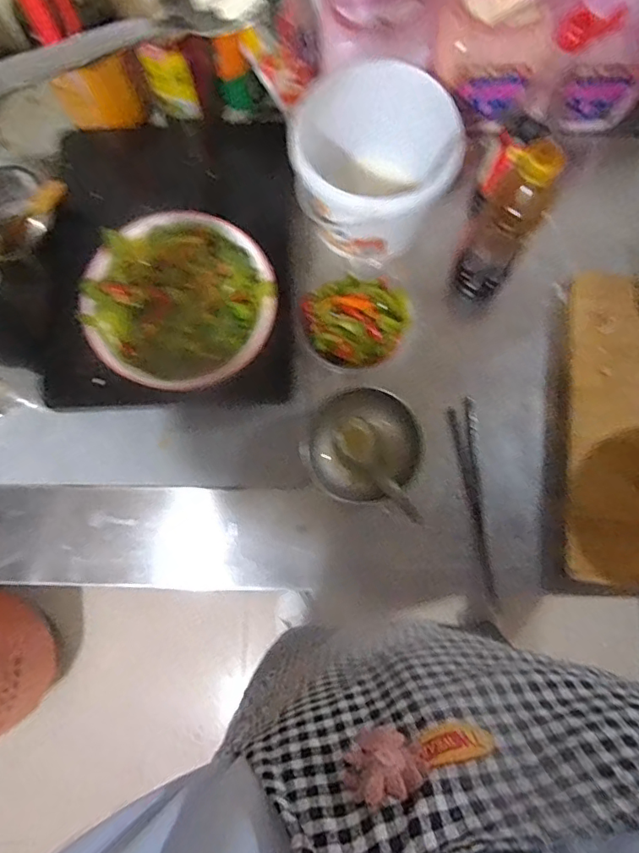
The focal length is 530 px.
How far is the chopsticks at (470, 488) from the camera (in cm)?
62.1
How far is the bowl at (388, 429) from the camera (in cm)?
59.1
